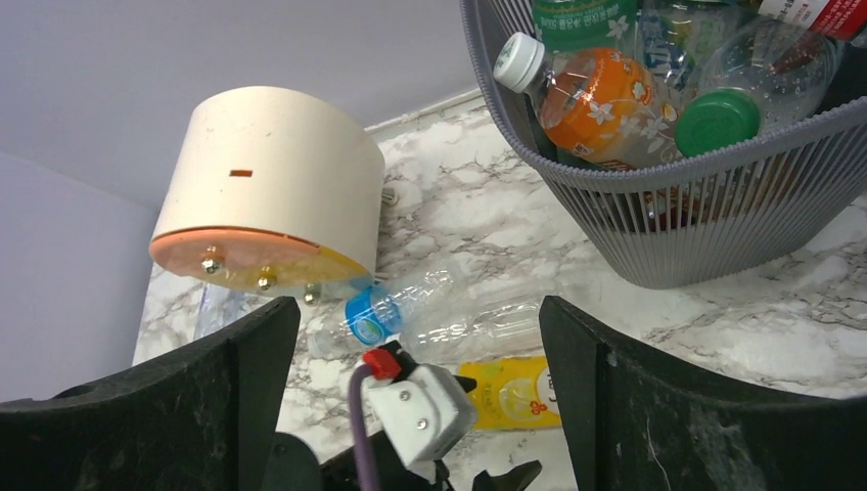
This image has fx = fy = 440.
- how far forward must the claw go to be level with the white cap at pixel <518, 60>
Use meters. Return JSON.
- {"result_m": 0.157}
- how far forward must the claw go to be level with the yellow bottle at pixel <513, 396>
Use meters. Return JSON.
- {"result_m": 0.075}
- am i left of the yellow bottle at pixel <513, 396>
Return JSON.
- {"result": true}
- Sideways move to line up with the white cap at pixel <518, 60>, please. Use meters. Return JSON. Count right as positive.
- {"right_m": 0.055}
